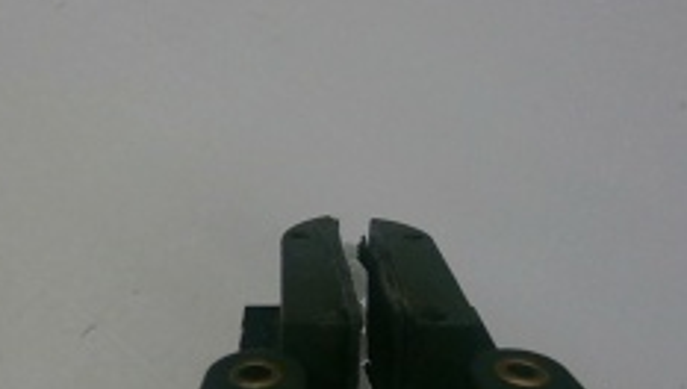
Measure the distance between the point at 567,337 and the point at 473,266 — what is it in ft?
0.120

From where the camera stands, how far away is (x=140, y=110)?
0.250 meters

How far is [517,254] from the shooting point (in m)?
0.223

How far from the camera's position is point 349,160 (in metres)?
0.242

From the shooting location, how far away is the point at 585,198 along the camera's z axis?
239mm

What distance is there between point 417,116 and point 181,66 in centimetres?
9.9

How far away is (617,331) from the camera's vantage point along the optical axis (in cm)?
20.8

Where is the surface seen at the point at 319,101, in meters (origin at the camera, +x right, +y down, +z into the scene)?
(-0.010, -0.037, 0.259)

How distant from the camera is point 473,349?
0.252ft

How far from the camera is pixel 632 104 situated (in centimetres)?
26.8

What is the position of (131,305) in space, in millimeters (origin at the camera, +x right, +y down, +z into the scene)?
(-68, 36, 200)

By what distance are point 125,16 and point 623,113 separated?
21.4 cm

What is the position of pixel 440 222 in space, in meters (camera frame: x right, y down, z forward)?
(0.034, 0.010, 0.228)

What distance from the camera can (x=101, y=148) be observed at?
0.237 meters

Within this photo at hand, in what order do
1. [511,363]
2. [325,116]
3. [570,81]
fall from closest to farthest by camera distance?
[511,363]
[325,116]
[570,81]

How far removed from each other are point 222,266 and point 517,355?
149 mm

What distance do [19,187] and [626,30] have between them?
0.855 ft

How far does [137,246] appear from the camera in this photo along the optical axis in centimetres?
21.3

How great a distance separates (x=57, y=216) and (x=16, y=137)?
4.4 centimetres

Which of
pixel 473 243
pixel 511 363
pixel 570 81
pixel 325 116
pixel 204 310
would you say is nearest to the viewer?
pixel 511 363

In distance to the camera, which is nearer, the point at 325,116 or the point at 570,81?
the point at 325,116

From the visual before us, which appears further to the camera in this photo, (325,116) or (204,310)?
(325,116)
